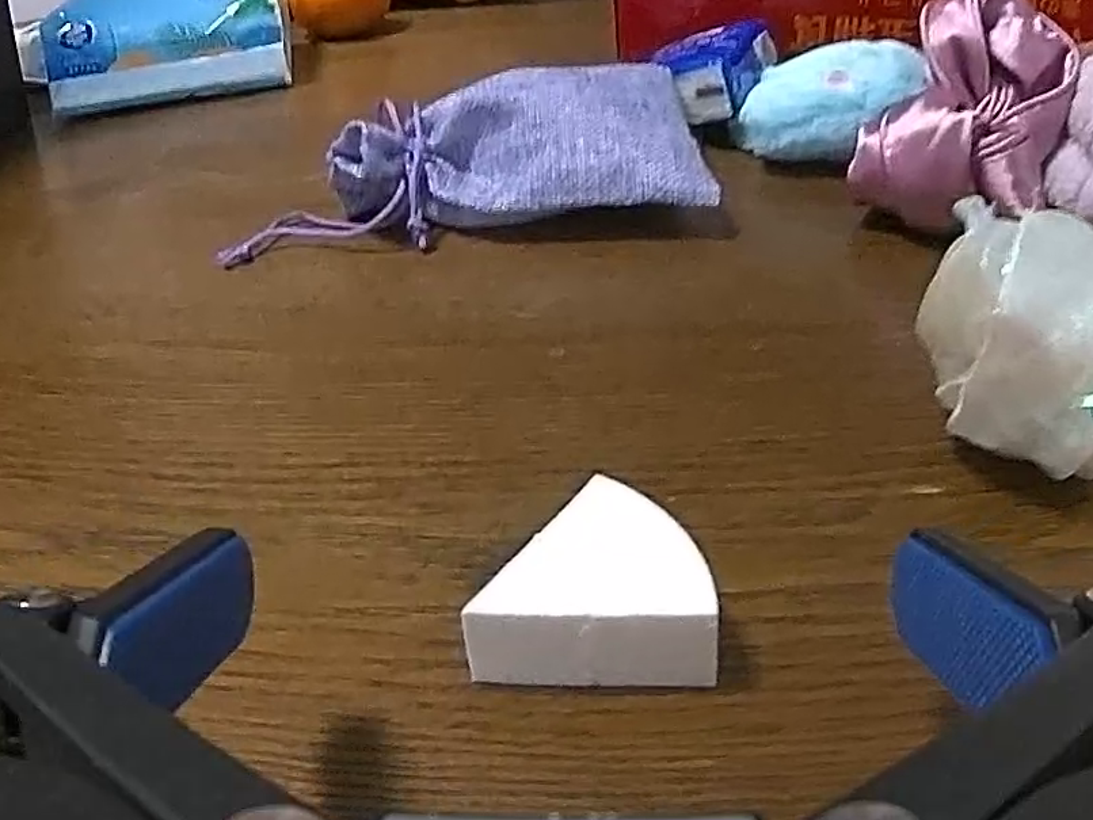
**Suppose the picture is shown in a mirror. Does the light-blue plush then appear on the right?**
no

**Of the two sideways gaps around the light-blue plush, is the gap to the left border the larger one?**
yes

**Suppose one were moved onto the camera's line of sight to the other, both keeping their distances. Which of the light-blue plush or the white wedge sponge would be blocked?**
the light-blue plush

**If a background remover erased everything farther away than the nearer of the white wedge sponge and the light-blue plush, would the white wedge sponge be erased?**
no

